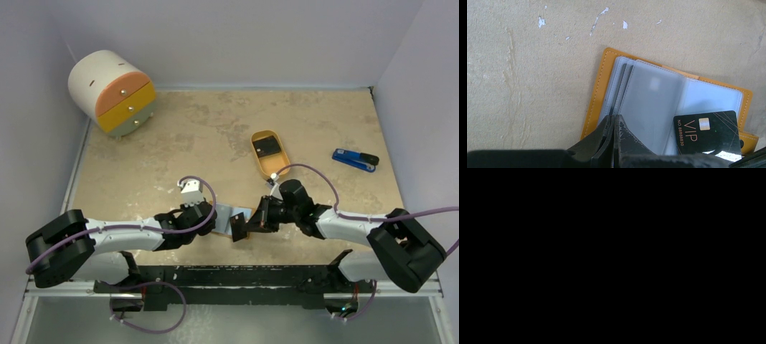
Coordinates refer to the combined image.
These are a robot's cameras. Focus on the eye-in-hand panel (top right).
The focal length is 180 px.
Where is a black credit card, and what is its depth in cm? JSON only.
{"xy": [707, 131], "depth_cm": 16.4}
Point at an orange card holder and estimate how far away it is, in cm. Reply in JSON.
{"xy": [596, 96], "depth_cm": 15.5}
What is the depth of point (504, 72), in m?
0.134
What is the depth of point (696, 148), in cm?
16.7
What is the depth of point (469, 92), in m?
0.127
